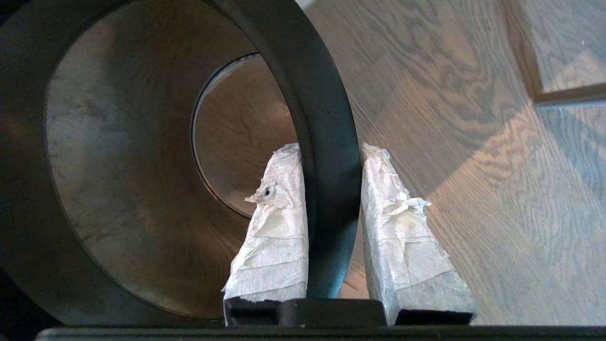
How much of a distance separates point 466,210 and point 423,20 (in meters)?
0.346

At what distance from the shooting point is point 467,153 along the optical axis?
0.549 meters

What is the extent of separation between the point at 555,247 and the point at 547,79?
323mm

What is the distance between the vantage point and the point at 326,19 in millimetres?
486

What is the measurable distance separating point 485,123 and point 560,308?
39.0 cm

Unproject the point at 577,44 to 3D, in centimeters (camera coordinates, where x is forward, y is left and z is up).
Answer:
(57.4, -52.3, 24.3)

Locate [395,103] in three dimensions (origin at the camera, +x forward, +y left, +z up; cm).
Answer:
(51.7, -15.5, 11.6)

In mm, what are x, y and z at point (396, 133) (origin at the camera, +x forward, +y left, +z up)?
(519, -157, 66)

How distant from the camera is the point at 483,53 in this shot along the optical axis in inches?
21.49

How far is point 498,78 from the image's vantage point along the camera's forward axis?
55.3 cm

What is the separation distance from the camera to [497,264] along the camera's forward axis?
56.7cm

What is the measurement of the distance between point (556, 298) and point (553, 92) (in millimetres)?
395

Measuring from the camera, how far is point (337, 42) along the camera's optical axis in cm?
49.0

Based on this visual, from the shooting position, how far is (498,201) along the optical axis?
56.2cm

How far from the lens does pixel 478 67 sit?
54.5 centimetres

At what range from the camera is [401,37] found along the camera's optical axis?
0.513 m

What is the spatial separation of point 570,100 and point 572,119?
0.248ft

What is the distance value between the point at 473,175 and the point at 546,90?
22.3 centimetres
